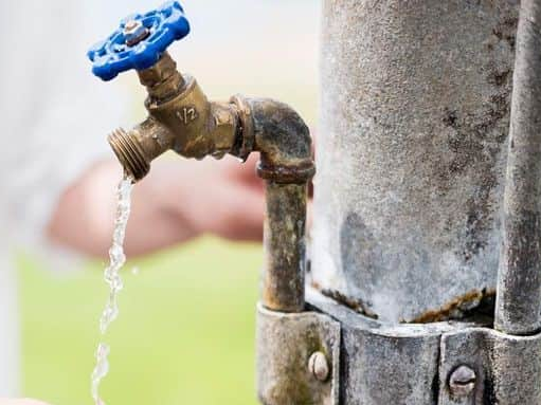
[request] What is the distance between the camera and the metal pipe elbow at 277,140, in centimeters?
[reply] 94.6
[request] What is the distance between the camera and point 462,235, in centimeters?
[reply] 93.4
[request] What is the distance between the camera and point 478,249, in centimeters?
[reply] 93.9
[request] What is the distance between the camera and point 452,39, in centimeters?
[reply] 90.7
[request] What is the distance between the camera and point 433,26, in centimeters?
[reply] 90.6
